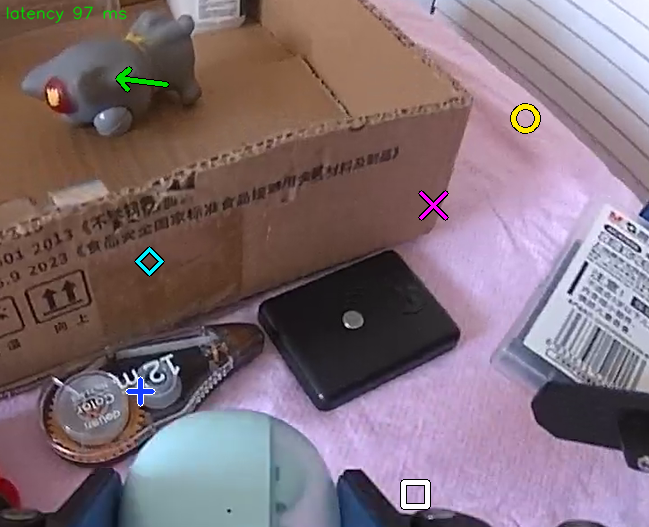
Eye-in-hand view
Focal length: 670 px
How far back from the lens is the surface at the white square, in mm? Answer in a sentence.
The z-distance from the camera to the surface at the white square is 224 mm.

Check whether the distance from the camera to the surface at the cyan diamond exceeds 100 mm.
yes

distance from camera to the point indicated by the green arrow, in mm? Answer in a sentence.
Measured from the camera, the point indicated by the green arrow is 262 mm away.

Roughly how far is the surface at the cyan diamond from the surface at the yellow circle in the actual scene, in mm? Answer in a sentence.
The 3D distance between the surface at the cyan diamond and the surface at the yellow circle comes to 246 mm.

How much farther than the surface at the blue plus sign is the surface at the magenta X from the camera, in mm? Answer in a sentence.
The extra depth of the surface at the magenta X over the surface at the blue plus sign is 57 mm.

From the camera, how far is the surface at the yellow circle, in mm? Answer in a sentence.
The camera depth at the surface at the yellow circle is 367 mm.

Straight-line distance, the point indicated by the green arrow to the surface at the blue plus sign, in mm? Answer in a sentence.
Measured in 3D, the distance from the point indicated by the green arrow to the surface at the blue plus sign is 130 mm.

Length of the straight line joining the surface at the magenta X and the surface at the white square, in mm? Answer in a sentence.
Taking depth into account, the surface at the magenta X and the surface at the white square are 121 mm apart.

